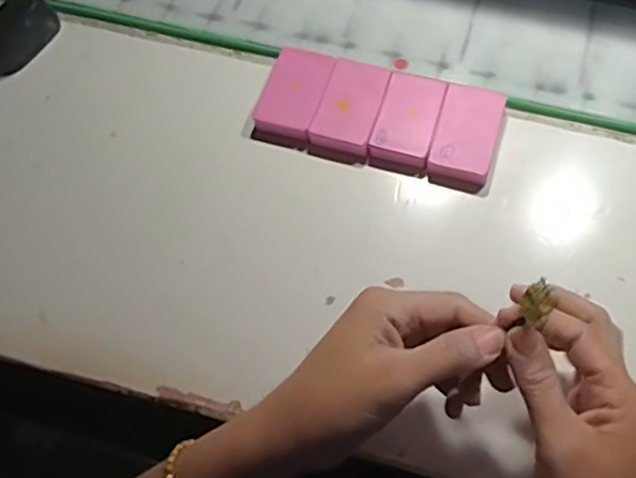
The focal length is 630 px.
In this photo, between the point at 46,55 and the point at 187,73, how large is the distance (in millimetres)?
122

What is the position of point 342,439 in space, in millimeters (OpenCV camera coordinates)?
(15, 92, 309)

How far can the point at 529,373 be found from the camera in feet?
0.991

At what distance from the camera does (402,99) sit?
452 mm

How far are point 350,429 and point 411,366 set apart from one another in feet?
0.130

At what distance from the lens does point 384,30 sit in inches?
19.24

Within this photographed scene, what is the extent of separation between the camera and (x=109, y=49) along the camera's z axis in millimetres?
524

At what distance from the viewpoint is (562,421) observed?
288mm

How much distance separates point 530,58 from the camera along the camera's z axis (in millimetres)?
462

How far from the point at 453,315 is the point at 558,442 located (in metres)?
0.076

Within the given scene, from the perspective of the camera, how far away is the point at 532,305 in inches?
11.67

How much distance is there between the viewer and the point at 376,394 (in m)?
0.298

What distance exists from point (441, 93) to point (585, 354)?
22.6cm

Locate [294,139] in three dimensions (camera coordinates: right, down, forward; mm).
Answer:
(-13, -74, 471)

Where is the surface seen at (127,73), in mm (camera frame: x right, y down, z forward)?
(-141, -130, 513)

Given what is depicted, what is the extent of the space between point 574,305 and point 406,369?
0.326 ft

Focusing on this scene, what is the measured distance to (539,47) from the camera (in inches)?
18.31
